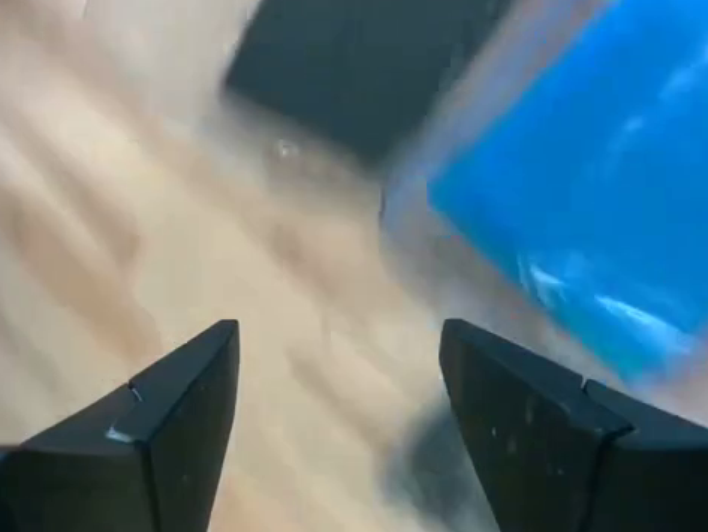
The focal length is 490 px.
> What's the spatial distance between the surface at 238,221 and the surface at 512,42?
A string stretched from the surface at 238,221 to the surface at 512,42 would measure 19.4 cm.
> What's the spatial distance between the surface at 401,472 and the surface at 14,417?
A string stretched from the surface at 401,472 to the surface at 14,417 would measure 30.1 cm.
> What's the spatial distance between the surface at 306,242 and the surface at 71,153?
A string stretched from the surface at 306,242 to the surface at 71,153 would measure 19.6 cm.
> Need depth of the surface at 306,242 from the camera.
The surface at 306,242 sits 30.8 cm from the camera.
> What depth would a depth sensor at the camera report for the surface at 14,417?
The distance between the lens and the surface at 14,417 is 35.5 cm.
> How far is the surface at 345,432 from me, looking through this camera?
The z-distance from the camera to the surface at 345,432 is 30.4 cm.
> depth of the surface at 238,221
From the viewpoint of this photo, the surface at 238,221 is 31.7 cm away.
